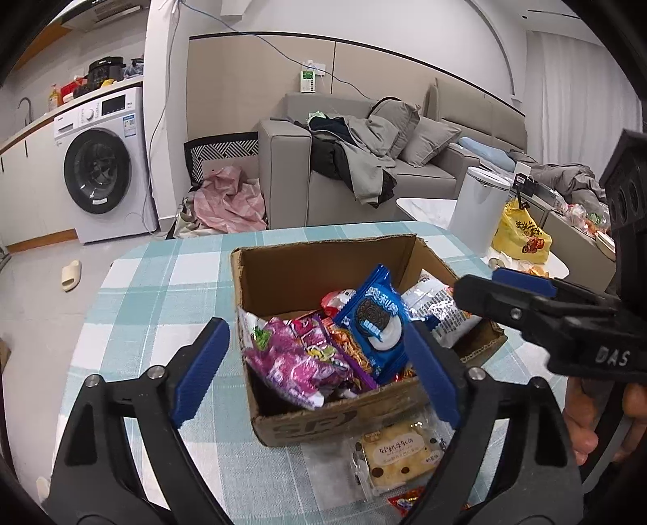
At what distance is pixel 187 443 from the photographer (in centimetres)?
15.2

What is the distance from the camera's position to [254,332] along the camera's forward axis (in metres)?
0.159

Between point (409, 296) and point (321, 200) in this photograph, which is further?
point (321, 200)

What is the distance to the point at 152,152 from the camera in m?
1.011

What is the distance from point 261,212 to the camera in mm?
1346

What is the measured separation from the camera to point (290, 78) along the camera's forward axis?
1419 mm

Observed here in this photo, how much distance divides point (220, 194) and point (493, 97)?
291.2 cm

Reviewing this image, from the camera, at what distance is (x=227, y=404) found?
0.195 meters

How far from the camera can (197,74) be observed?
3.994 ft

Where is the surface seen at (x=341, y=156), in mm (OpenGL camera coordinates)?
(120, 455, -1107)

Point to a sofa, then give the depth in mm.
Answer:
(418,180), 1300 mm

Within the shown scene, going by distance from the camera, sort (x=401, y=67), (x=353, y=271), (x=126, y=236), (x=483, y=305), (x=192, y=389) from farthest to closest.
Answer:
(x=401, y=67) > (x=126, y=236) > (x=353, y=271) > (x=483, y=305) > (x=192, y=389)

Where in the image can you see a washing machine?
(105, 178)

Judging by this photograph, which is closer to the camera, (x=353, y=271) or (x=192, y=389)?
(x=192, y=389)

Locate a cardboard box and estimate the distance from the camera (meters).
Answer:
(324,259), 0.250 meters

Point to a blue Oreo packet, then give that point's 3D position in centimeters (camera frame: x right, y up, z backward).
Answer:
(376,323), at (4.4, -5.2, -17.4)

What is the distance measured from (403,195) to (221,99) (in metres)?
1.352

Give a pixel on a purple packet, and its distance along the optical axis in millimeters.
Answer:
(291,364), 125 millimeters

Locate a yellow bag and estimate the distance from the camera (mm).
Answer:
(520,238), 579 mm

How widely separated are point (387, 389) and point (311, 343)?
64 mm

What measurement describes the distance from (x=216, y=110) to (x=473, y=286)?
1821 mm

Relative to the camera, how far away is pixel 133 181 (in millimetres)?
1016

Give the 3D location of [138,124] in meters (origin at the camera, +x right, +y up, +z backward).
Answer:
(-0.887, 0.640, -0.880)
